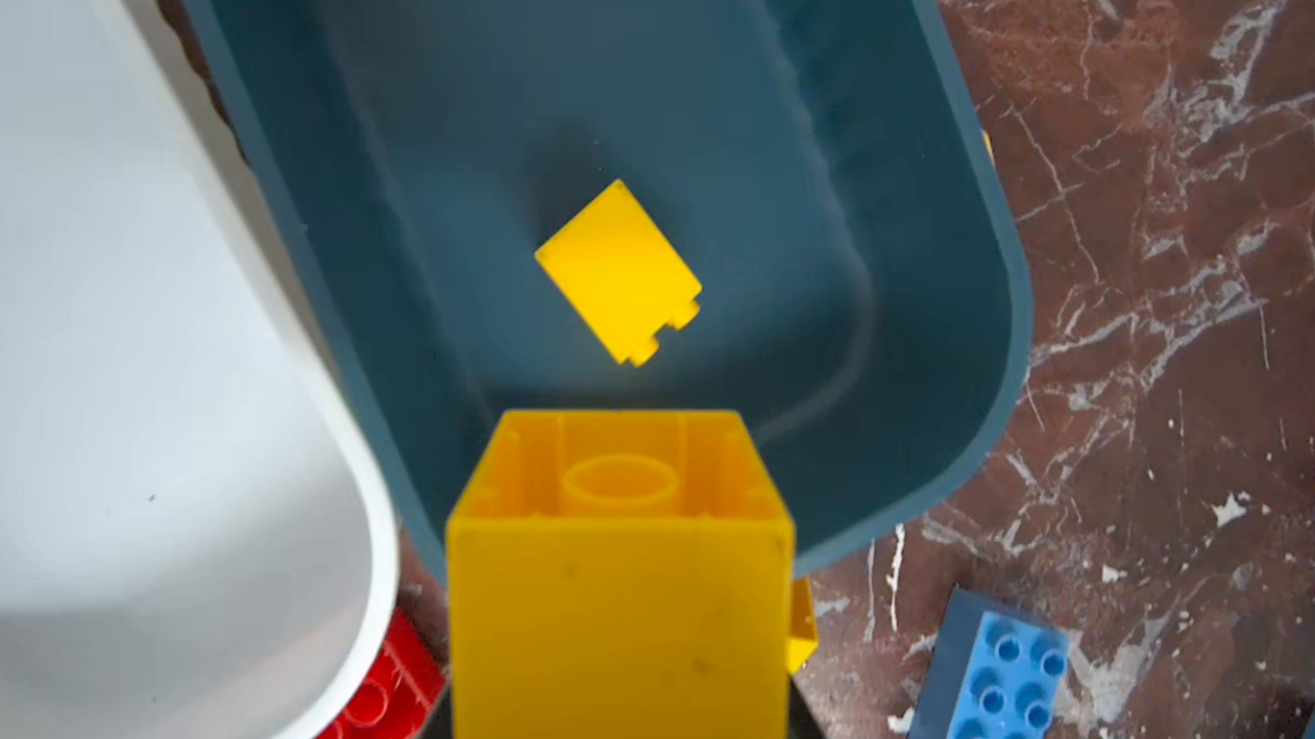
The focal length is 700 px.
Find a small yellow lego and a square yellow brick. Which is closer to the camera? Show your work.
Small yellow lego: pixel (614, 265), depth: about 19.9 cm
Square yellow brick: pixel (621, 525), depth: about 6.8 cm
Compare the depths: 6.8 < 19.9
Closer to the camera: square yellow brick
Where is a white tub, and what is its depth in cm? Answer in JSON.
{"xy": [9, 521], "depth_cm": 21.6}
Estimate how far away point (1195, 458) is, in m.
0.253
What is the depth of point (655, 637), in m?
0.070
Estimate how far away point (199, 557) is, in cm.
22.0
